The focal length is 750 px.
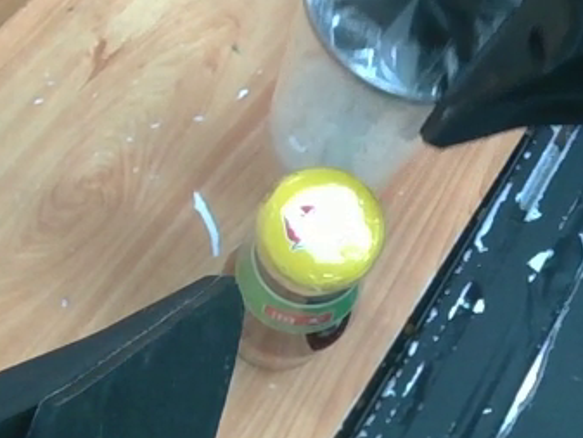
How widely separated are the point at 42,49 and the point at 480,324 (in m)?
0.260

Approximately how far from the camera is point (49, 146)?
0.390 m

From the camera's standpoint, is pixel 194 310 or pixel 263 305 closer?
pixel 194 310

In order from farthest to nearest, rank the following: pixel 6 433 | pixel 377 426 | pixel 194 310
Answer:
1. pixel 377 426
2. pixel 194 310
3. pixel 6 433

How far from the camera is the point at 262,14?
417 millimetres

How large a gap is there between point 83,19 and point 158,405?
1.074 feet

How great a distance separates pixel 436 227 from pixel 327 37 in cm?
20.8

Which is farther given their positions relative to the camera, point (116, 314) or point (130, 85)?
point (130, 85)

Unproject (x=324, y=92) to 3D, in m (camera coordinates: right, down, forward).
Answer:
(0.011, -0.039, 0.233)

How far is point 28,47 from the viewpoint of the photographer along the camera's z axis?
1.316 ft

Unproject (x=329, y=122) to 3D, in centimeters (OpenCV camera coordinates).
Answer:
(1.3, -3.2, 24.7)

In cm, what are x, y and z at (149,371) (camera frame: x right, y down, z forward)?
(-2.0, 2.2, 11.5)

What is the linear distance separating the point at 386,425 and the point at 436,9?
0.741 feet

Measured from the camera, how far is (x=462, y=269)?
1.288 feet

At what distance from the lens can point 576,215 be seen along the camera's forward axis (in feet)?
1.328

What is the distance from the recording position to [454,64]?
20.9 cm

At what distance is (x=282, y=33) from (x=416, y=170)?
10.4 centimetres

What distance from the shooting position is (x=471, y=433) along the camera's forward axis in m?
0.371

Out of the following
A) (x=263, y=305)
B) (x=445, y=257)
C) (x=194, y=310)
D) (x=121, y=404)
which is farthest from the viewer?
(x=445, y=257)

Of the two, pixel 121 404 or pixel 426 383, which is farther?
pixel 426 383

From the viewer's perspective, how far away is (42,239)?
0.379 meters

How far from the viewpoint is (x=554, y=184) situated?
0.409 metres

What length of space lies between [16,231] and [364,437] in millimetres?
189
